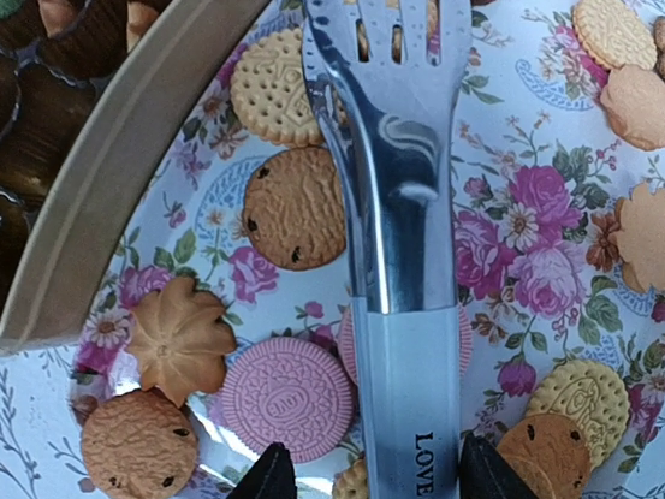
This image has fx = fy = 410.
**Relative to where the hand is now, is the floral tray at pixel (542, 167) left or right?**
Right, I think.

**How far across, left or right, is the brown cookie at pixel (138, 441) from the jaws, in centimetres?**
About 8.0 centimetres left, I think.

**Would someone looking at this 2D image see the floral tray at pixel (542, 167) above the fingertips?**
Yes.

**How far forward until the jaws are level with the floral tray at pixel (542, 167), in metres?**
That'd be 0.088 metres.

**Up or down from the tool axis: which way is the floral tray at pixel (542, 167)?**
You'd move up.

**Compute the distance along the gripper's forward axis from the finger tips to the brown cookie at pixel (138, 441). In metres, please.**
Close to 0.013 metres.

